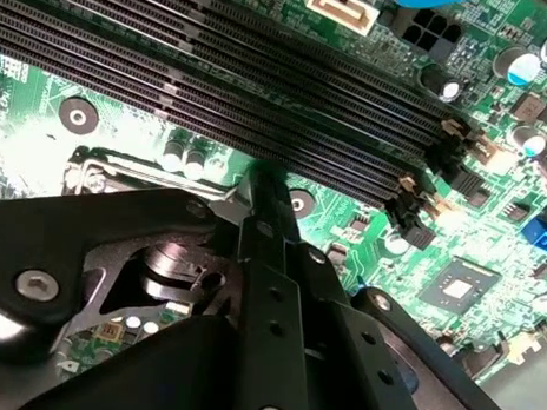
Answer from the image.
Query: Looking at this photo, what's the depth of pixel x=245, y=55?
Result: 0.125 m.
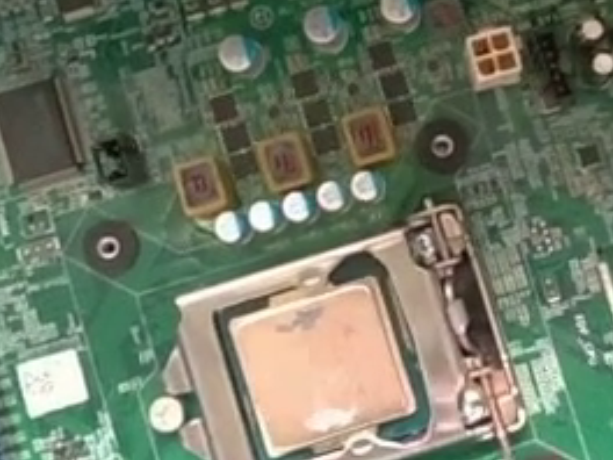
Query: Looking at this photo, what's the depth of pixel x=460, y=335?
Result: 0.193 m.
